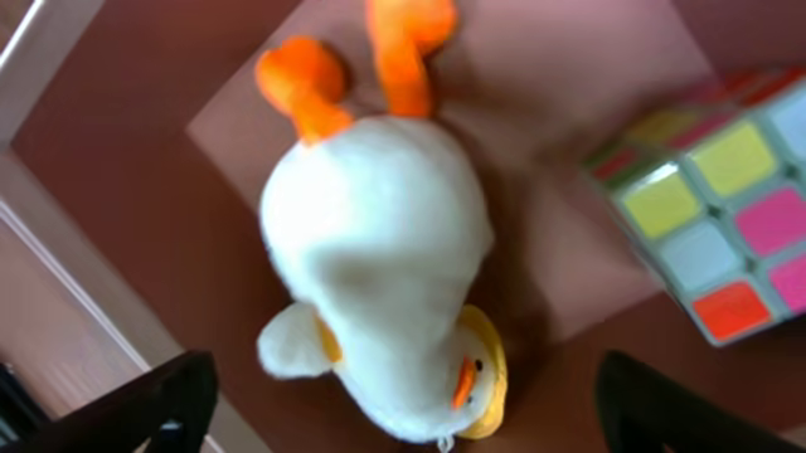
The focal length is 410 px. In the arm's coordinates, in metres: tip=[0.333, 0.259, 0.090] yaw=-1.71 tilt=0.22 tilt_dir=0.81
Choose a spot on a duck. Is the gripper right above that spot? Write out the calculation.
Duck: pixel (375, 228)
Spot straight below the gripper: (420, 303)
Gap right in the picture ≈ -0.014 m
Gap up in the picture ≈ 0.024 m
Picture right, in the arm's axes = (cos(yaw), sin(yaw)) = (cos(-1.71), sin(-1.71)) = (-0.139, -0.990)
Picture up, in the arm's axes = (-sin(yaw), cos(yaw)) = (0.990, -0.139)
Move = gap right × picture right + gap up × picture up = -0.014 × (-0.139, -0.990) + 0.024 × (0.990, -0.139) = (0.026, 0.011) m
Target = tip + move = (0.333, 0.259) + (0.026, 0.011) = (0.359, 0.270) m
Distance to move = √(0.026² + 0.011²) = 0.028 m
Lined up (within 0.02 m)? 0.028 ≥ 0.02, so no
